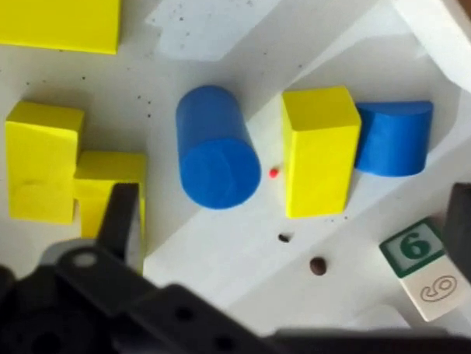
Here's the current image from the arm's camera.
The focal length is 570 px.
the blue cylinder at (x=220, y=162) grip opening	26 mm.
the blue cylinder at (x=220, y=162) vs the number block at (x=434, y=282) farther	The number block.
